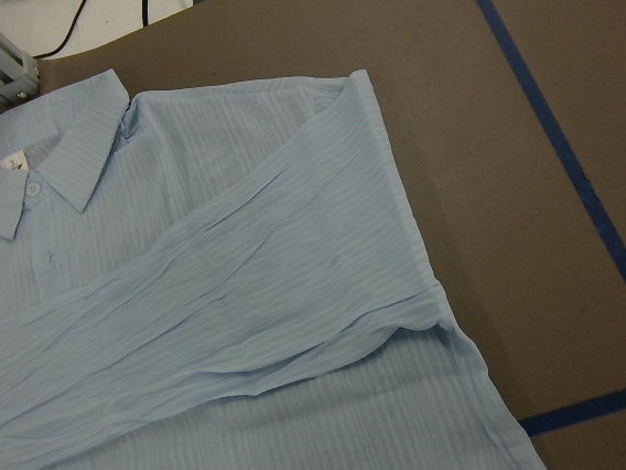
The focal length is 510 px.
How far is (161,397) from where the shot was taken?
0.337m

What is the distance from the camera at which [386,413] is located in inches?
12.00

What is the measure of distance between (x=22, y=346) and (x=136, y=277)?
10.2 cm

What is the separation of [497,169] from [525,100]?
5.5 cm

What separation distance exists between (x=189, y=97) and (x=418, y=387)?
28.6cm

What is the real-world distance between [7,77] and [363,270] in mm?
349

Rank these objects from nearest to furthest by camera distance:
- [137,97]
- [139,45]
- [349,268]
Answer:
[349,268]
[137,97]
[139,45]

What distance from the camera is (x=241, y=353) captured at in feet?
1.104

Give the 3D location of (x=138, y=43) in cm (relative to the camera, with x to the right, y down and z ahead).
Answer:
(-15.5, -17.0, 45.2)

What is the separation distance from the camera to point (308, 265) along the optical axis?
1.136ft

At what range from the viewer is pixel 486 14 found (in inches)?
15.13

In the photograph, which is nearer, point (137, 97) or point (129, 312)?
point (129, 312)

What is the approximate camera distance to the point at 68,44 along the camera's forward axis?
61.9 centimetres

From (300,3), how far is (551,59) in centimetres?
20.0

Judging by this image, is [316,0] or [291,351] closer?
[291,351]

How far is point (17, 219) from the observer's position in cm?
41.6

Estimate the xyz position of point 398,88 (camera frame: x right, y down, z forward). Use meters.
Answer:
(0.063, -0.108, 0.380)

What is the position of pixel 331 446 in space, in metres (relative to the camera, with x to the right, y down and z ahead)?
(0.011, 0.128, 0.306)

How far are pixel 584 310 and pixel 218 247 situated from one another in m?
0.240

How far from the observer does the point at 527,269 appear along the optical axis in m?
0.319

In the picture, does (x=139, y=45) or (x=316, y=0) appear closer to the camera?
(x=316, y=0)

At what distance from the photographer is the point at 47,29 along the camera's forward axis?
25.10 inches

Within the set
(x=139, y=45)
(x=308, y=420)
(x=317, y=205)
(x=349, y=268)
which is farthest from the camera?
(x=139, y=45)
